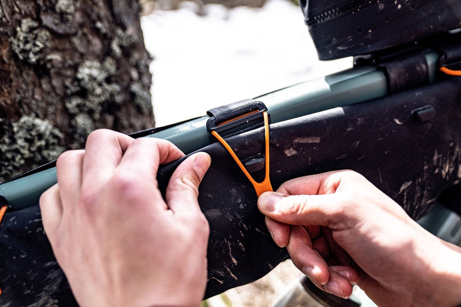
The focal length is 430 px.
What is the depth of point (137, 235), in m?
0.223
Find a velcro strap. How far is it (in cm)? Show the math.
Pixel: (232, 110)
Edge pixels: (209, 115), (256, 103)
Span in pixels = sqrt((256 - 209)**2 + (115 - 103)**2) = 49 px
Real span ~ 3.3 cm
Depth = focal length * real span / span in pixels = 430 * 3.3 / 49 = 29.0 cm
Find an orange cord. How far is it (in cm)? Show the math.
Pixel: (266, 180)
Edge pixels: (215, 131), (264, 191)
Span in pixels = sqrt((264 - 215)**2 + (191 - 131)**2) = 77 px
Real span ~ 5.3 cm
Depth = focal length * real span / span in pixels = 430 * 5.3 / 77 = 29.6 cm
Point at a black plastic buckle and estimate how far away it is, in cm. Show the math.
Pixel: (238, 122)
Edge pixels: (207, 131), (267, 110)
Span in pixels = sqrt((267 - 207)**2 + (131 - 110)**2) = 64 px
Real span ~ 4.3 cm
Depth = focal length * real span / span in pixels = 430 * 4.3 / 64 = 28.9 cm
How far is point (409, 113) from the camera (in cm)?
32.4
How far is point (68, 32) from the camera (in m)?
0.366
